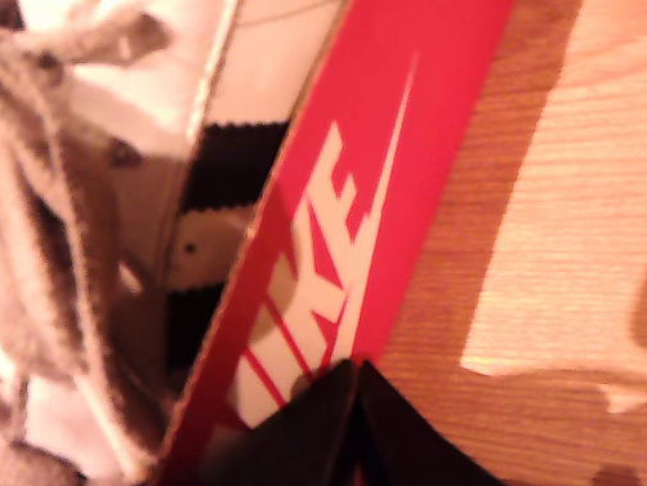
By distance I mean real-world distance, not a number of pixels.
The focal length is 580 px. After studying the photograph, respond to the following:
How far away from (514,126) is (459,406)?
82 millimetres

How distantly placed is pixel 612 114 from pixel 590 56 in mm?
21

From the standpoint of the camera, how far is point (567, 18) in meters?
0.177

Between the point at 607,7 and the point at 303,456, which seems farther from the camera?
the point at 607,7

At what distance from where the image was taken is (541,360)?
0.481 feet

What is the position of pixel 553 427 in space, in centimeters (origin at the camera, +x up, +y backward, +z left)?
(-4.5, -14.1, -5.6)

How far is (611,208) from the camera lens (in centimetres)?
15.3

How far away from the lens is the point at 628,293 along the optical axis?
145 millimetres

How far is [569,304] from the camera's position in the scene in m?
0.149

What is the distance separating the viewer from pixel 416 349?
15.9 cm

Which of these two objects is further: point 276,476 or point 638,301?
point 638,301

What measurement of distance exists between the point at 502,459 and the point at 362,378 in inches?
1.98

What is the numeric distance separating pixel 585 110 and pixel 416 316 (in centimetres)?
7.6

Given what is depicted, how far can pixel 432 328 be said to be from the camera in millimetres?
159

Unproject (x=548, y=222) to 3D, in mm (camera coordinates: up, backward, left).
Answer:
(6, -158, -61)

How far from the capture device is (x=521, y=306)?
153mm

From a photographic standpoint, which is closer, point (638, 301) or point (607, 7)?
point (638, 301)
